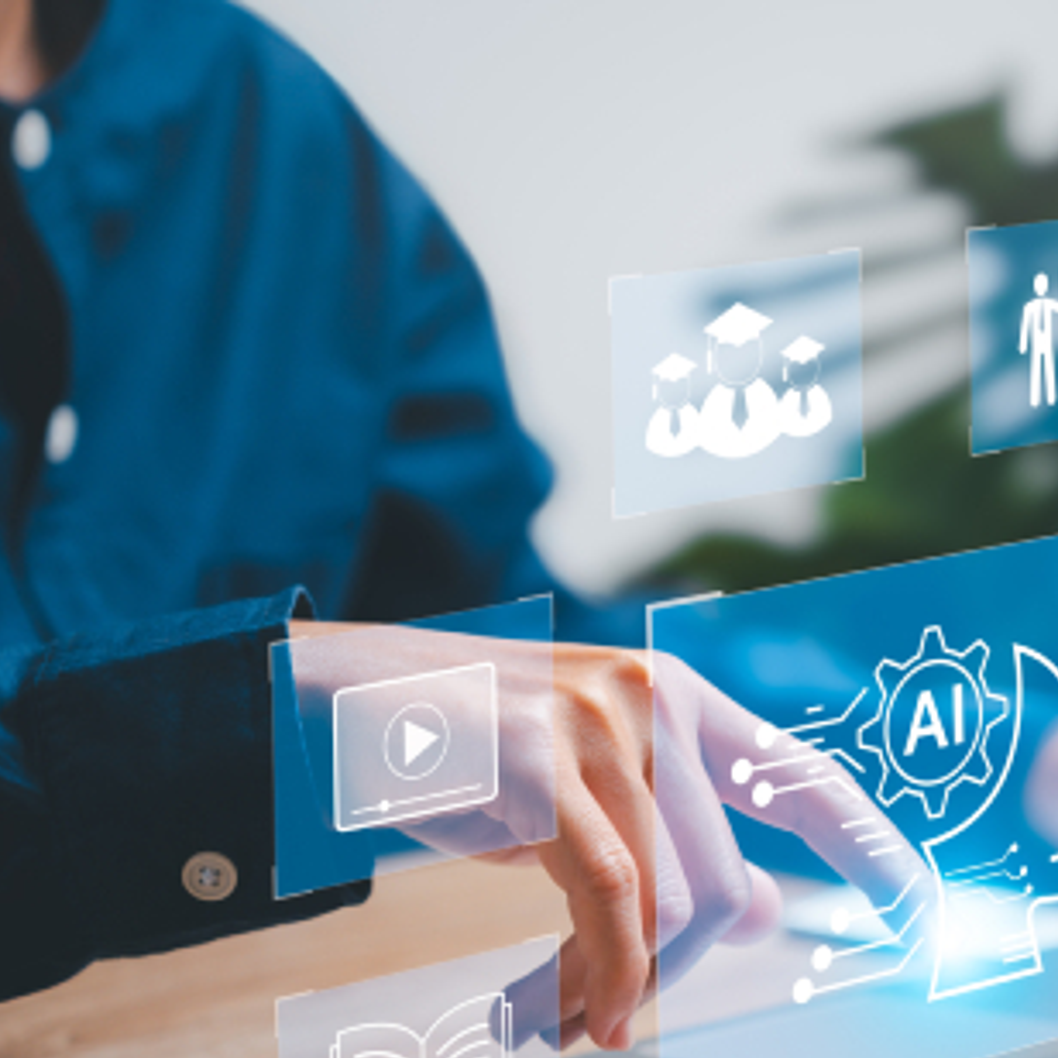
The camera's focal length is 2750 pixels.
1. So how far away from us is the shirt cuff located at <170, 774> in this picture?
approximately 771mm
2. I'm trying to figure out if the spot at <486, 101> or the spot at <73, 726> is closer to the camera. Which?
the spot at <73, 726>
3. What's the distance from my viewpoint to the spot at <547, 317>?
approximately 1239mm
4. i need the depth for the spot at <516, 321>
approximately 1228mm
5. From the spot at <486, 101>, how far is the shirt cuff located at <170, 774>?
approximately 506mm
6. how far apart the spot at <73, 726> and the spot at <547, 317>
approximately 503mm
